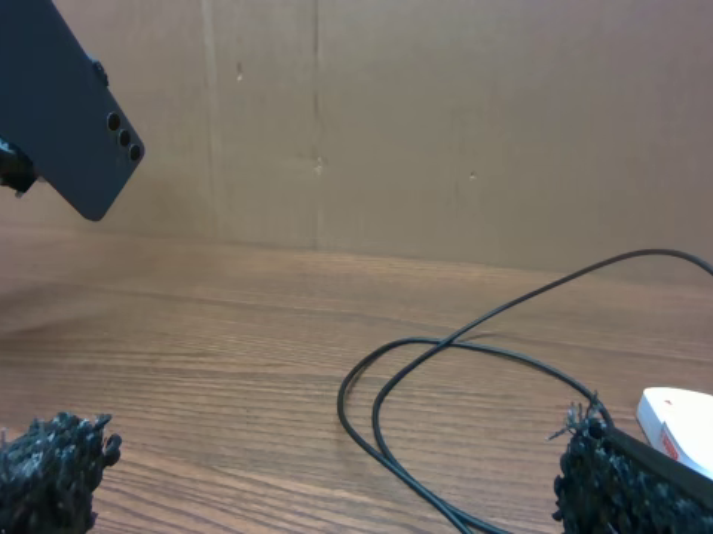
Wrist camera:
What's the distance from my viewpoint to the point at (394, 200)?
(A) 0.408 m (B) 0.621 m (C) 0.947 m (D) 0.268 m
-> B
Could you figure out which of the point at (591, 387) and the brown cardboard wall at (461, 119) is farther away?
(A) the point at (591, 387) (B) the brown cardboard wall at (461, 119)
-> B
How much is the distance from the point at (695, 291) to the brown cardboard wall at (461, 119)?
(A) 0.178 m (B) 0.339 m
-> B
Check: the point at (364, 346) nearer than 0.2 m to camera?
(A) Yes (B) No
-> B
